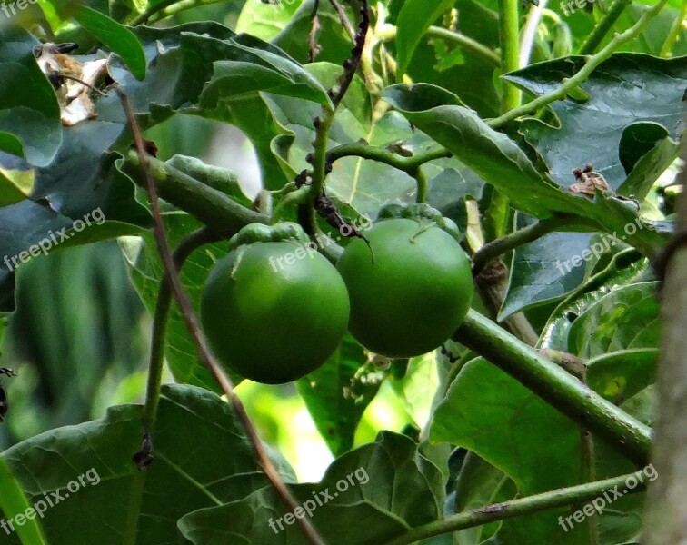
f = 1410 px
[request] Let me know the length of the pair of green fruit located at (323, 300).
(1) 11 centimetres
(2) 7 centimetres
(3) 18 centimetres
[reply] 2
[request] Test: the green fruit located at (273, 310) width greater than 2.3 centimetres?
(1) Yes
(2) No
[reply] 1
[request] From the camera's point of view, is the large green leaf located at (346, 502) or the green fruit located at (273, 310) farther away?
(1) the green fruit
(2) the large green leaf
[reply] 2
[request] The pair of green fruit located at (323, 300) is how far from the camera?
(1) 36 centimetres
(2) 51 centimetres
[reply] 1
